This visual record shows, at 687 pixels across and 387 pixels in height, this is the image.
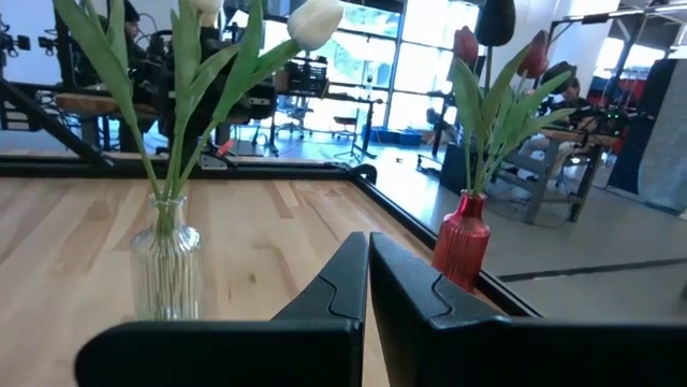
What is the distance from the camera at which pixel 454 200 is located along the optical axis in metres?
3.421

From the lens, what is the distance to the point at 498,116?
16.27 inches

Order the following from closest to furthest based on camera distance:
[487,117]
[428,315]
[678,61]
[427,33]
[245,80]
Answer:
1. [428,315]
2. [245,80]
3. [487,117]
4. [678,61]
5. [427,33]

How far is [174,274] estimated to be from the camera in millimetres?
291

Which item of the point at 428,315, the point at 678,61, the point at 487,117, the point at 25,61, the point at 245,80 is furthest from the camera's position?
the point at 678,61

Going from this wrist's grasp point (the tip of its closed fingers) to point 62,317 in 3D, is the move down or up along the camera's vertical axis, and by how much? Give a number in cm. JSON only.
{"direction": "down", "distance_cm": 9.9}

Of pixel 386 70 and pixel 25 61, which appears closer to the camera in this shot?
pixel 25 61

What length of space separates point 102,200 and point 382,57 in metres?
5.006

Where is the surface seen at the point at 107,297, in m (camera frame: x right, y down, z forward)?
(-0.234, 0.108, 0.345)

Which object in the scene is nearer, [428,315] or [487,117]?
[428,315]

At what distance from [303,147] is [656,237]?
3.796 m

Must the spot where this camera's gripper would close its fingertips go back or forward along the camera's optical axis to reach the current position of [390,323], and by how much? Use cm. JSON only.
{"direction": "back", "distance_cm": 2.8}

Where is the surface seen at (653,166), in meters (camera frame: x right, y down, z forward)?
(3.665, -0.271, 4.042)

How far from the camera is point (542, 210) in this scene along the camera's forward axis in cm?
339.2

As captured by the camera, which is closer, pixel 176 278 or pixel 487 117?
pixel 176 278

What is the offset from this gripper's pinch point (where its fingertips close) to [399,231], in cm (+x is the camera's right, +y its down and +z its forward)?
(8.8, 5.3, 47.9)

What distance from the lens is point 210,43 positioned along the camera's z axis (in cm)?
54.3

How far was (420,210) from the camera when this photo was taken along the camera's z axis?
10.012 ft

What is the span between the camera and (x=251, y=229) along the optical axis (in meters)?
0.526

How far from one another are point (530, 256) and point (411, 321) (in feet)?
9.074

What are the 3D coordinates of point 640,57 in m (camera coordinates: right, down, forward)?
(3.630, -1.596, 4.177)

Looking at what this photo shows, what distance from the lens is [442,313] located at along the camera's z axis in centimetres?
6.0

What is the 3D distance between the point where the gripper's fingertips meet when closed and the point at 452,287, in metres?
0.041

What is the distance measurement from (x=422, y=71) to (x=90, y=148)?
5.164 metres

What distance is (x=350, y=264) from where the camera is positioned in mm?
80

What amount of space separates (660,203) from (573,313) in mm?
3264

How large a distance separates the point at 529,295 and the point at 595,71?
3296 millimetres
